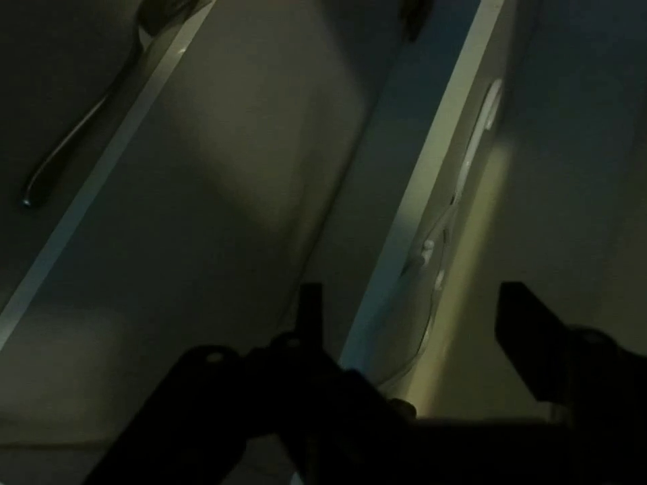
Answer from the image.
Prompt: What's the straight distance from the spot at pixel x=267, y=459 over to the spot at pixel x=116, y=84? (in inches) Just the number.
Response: 17.7

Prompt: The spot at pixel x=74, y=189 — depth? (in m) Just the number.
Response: 0.293

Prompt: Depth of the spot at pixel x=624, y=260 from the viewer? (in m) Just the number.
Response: 0.602

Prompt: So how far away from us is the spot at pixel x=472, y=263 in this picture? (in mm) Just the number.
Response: 693

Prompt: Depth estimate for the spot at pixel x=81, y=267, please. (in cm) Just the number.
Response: 30.2

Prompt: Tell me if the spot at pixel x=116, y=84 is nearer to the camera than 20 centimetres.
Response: No

